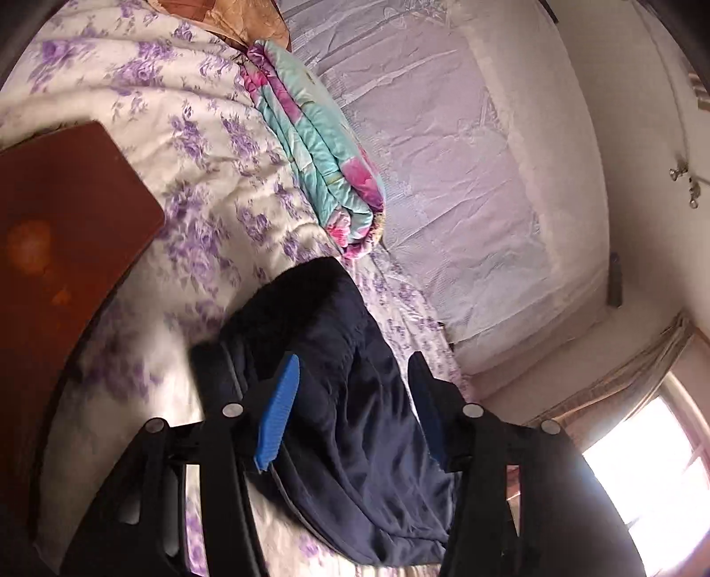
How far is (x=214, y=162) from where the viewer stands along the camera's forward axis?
0.186m

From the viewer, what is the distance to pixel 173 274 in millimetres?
116

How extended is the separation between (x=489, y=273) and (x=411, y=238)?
31.9 cm

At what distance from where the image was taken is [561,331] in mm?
1065

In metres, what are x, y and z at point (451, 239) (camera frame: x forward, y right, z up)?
(0.875, 0.335, 0.176)

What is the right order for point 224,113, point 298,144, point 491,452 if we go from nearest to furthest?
point 491,452
point 224,113
point 298,144

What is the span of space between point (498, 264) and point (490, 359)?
17.48 inches

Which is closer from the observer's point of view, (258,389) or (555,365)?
(258,389)

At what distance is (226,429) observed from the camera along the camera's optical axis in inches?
2.61

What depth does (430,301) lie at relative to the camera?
0.941m

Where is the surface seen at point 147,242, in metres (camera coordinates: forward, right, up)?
(0.091, -0.087, 0.021)

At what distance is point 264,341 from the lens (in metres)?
0.141

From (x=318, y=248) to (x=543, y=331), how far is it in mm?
1188

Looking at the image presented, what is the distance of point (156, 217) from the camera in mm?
99

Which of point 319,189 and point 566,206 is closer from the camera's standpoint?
point 319,189

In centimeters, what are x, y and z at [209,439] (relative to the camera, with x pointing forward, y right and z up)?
(6.1, -4.0, -4.2)

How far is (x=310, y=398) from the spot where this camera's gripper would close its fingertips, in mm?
31

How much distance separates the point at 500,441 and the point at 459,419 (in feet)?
0.052

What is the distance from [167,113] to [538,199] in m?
1.090

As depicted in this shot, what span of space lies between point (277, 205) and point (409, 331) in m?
0.653

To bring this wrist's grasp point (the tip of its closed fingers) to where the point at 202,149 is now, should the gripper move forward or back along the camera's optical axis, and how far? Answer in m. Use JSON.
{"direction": "forward", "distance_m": 0.043}

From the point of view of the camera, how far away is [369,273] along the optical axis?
720 millimetres

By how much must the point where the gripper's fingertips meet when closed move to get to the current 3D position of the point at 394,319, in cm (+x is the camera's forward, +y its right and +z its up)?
(66.0, 12.4, -4.8)

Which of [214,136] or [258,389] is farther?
[214,136]

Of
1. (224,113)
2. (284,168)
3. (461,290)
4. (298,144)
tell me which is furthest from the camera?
(461,290)

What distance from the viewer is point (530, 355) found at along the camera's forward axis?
111.8 centimetres

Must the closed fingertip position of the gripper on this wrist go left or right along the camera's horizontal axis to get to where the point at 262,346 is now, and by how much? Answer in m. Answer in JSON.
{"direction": "left", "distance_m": 0.048}
